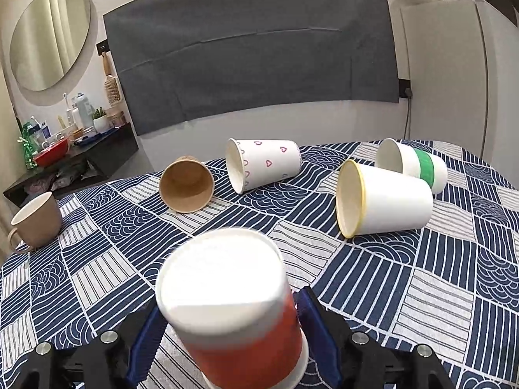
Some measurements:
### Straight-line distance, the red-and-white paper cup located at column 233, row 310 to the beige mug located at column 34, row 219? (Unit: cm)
39.3

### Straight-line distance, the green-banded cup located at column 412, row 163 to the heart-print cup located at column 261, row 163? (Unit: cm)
18.7

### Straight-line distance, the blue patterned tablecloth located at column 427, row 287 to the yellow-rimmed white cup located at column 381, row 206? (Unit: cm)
8.4

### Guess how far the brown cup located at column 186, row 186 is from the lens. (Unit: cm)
32.2

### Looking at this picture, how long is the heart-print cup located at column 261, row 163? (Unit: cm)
10.8

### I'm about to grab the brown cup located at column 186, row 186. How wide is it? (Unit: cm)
7.1

